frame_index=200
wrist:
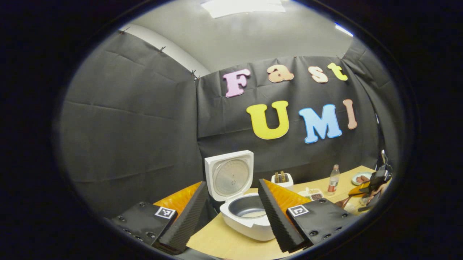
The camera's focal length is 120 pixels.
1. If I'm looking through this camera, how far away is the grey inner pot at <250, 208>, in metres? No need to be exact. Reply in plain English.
I'd estimate 0.50 metres.
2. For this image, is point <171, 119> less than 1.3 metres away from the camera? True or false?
True.
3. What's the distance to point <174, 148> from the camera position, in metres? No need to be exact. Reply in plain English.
0.83 metres, roughly.
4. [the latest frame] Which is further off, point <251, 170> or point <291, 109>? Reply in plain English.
Point <291, 109>.
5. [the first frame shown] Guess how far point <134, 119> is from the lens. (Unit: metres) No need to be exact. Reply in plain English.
Close to 0.51 metres.
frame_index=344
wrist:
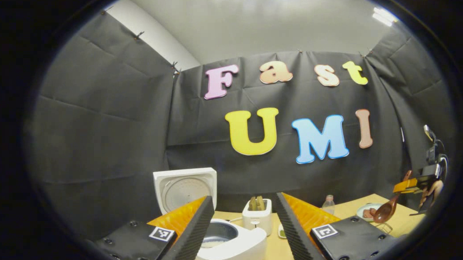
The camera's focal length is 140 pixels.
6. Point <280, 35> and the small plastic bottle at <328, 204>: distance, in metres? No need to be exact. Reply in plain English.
I'd say 2.64 metres.
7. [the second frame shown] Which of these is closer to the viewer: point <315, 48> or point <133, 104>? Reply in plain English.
Point <133, 104>, I think.
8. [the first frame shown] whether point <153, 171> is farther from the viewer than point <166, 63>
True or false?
False.
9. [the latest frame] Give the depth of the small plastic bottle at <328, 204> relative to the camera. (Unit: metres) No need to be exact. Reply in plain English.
That's 0.40 metres.
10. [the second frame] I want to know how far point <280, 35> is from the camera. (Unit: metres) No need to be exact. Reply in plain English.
It's 1.79 metres away.
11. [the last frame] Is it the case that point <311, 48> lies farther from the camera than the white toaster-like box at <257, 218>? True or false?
True.
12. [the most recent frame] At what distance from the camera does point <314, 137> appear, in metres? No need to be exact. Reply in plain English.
0.78 metres, roughly.
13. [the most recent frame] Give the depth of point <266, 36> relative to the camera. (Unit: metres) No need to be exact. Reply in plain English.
About 1.91 metres from the camera.
